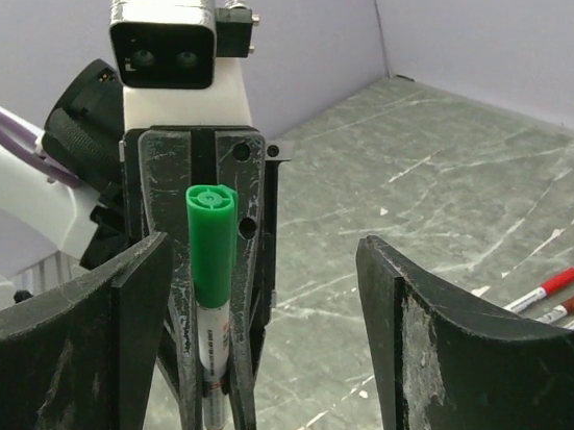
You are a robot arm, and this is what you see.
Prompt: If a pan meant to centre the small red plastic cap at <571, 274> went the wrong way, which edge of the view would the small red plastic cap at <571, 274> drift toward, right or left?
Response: right

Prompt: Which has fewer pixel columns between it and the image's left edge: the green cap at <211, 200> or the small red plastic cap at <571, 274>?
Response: the green cap

